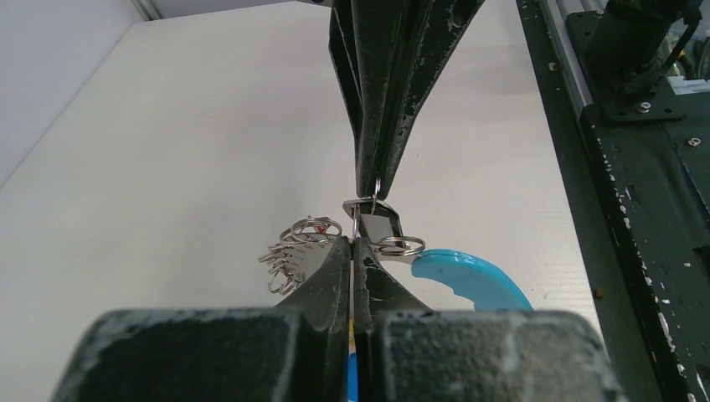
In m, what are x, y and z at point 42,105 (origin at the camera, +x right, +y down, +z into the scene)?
(-0.486, -0.151, 0.550)

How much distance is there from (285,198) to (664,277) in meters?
0.34

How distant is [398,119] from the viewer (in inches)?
5.30

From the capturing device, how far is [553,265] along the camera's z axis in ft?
0.98

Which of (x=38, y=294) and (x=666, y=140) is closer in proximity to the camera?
(x=666, y=140)

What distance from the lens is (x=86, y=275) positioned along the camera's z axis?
1.258 ft

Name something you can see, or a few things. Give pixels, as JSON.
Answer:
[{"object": "keyring", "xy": [355, 219]}]

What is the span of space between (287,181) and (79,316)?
248 mm

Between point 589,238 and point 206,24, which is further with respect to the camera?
point 206,24

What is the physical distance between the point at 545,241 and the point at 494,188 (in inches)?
2.69

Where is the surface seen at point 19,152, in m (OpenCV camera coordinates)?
(-0.491, -0.076, 0.519)

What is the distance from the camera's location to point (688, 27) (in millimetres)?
334

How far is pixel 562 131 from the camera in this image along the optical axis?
39.0 centimetres

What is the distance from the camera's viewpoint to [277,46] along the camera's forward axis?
0.57 metres

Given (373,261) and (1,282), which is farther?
(1,282)

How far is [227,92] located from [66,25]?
1.067 ft

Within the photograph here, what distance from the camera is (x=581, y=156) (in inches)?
14.57

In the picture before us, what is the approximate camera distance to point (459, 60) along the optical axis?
1.535ft
